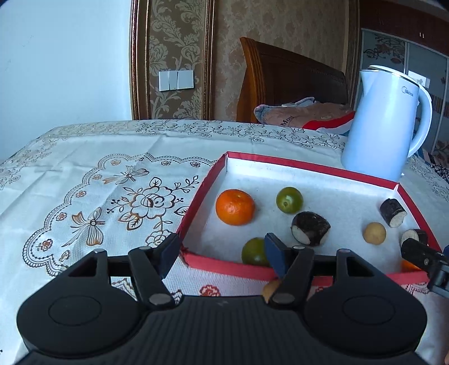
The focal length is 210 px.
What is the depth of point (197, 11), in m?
0.709
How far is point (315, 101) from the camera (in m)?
1.486
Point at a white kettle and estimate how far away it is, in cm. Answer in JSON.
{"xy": [379, 145], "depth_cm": 30.4}
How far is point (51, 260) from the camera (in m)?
0.163
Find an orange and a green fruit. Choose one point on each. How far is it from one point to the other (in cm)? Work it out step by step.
Orange: pixel (234, 205), depth ≈ 21.7 cm
Green fruit: pixel (289, 199), depth ≈ 23.8 cm
Offset across the image ≈ 6.6 cm
Depth offset = 23.8 - 21.7 = 2.1 cm
Total distance = √(offset across the image² + depth offset²) = √(6.6² + 2.1²) = 6.9 cm
